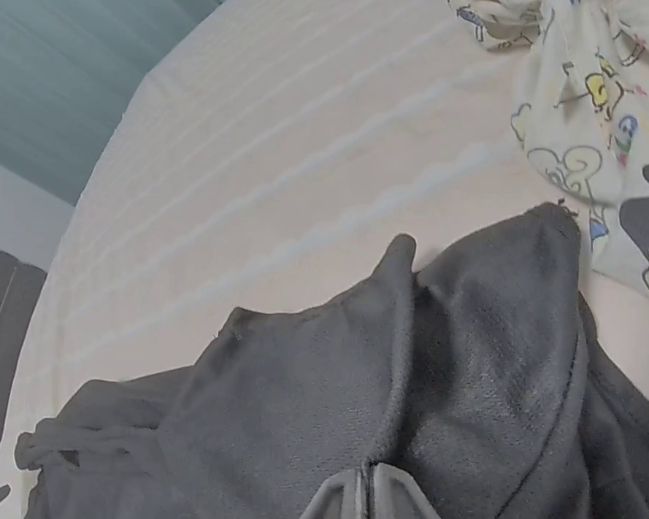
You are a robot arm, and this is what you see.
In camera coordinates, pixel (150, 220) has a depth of 451mm.
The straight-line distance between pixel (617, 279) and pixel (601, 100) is 79mm.
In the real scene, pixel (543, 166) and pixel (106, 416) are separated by 356mm, point to point.
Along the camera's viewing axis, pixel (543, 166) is 153mm out.
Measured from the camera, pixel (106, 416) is 280mm away.
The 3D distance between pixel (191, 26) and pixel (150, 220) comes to 1372mm.
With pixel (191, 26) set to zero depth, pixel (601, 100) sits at -1276mm.
